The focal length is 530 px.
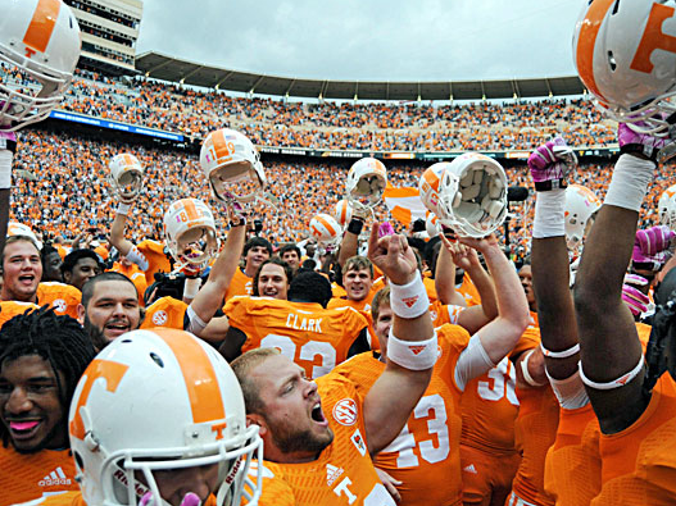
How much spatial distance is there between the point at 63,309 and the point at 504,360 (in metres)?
3.35

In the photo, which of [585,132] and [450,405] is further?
[585,132]

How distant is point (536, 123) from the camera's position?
1414 inches

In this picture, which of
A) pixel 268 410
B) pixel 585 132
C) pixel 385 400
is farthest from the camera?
pixel 585 132

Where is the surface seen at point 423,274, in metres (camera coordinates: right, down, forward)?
(0.92, 0.23, 5.67)

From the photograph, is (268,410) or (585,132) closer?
(268,410)

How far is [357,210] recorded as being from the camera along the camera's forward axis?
6200 millimetres

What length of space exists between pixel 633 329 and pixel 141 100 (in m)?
35.2

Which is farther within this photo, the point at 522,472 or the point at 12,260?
the point at 12,260

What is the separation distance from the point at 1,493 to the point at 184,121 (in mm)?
33403

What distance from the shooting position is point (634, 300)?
2713 millimetres

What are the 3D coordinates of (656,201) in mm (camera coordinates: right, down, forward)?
(16453, -2655, 27168)

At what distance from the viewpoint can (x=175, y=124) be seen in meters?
32.1

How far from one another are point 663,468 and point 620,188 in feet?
2.97

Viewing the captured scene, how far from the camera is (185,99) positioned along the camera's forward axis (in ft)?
117

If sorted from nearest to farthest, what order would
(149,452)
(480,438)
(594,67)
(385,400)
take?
(149,452)
(594,67)
(385,400)
(480,438)

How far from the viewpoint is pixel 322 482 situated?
2.09m

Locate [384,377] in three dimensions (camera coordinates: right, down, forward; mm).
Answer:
(228, 613, 2614)

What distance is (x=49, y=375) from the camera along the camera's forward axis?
1985 millimetres

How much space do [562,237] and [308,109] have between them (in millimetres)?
38395

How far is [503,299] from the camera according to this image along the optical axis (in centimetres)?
292

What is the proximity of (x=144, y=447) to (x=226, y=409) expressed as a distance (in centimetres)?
21

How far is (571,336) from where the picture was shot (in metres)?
2.13
